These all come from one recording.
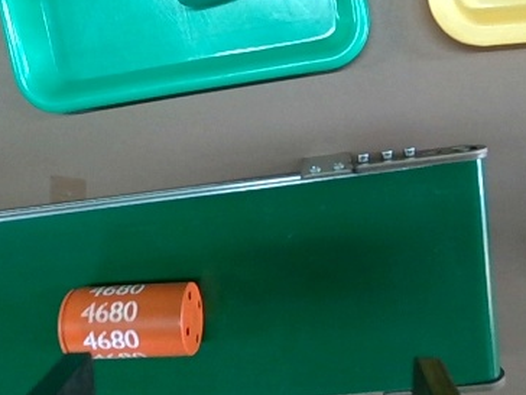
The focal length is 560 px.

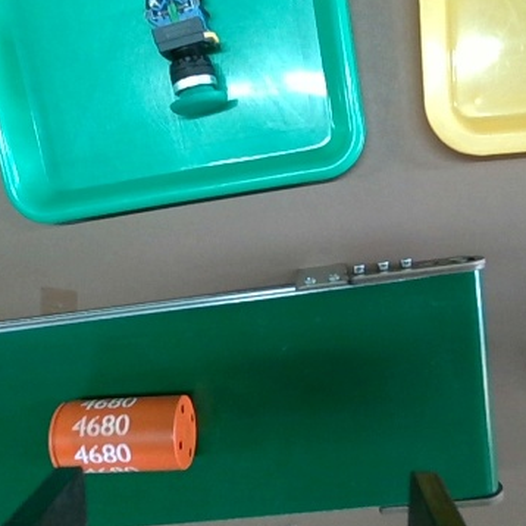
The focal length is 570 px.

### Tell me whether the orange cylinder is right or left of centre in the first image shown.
left

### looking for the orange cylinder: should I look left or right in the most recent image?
left

